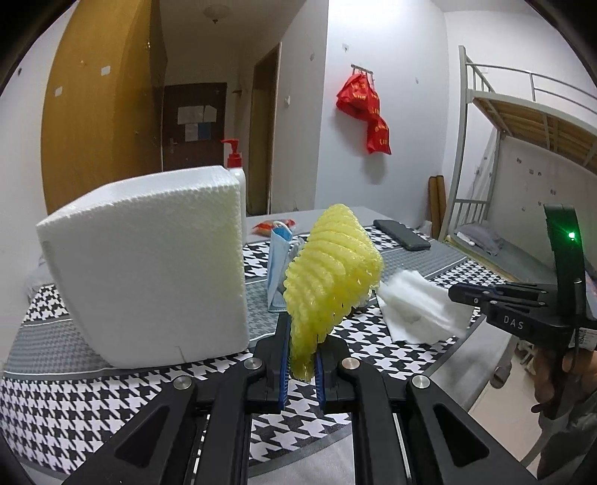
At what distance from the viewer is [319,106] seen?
1.253 m

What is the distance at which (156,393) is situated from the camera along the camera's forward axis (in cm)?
15.5

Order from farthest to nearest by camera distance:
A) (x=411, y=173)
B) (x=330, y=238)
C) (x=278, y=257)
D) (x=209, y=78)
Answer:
(x=209, y=78)
(x=411, y=173)
(x=278, y=257)
(x=330, y=238)

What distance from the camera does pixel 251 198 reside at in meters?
2.910

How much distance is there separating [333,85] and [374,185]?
0.843 meters

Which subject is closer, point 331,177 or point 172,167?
point 331,177

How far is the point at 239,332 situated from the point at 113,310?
0.117 metres

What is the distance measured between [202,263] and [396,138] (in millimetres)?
1948

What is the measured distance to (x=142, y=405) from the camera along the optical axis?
139 millimetres

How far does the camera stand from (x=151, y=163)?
2.136m

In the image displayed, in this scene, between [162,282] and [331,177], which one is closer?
[162,282]

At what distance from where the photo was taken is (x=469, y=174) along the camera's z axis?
176.0 cm

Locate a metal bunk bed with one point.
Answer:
(522, 111)

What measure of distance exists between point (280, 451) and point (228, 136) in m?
4.039

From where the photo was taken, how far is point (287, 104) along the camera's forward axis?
63.52 inches

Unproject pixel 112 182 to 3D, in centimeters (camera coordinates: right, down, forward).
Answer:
(-106.0, -43.8, 91.6)

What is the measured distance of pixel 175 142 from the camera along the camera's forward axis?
9.634 ft

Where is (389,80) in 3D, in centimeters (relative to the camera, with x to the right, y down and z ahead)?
(70.1, -141.4, 129.7)
